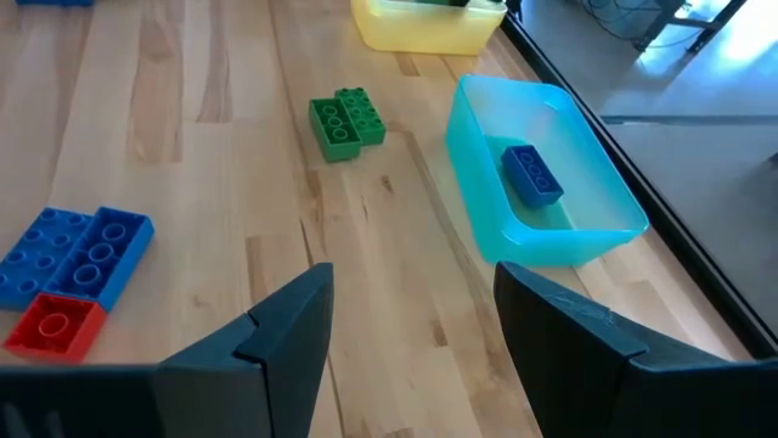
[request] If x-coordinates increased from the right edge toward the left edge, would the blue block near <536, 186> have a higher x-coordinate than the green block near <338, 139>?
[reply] no
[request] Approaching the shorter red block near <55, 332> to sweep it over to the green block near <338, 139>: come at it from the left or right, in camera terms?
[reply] left
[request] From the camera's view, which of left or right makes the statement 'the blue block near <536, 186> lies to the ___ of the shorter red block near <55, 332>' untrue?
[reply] left
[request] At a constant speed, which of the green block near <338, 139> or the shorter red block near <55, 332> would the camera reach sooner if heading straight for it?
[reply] the shorter red block
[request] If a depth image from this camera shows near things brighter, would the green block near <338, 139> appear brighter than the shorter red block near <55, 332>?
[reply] no
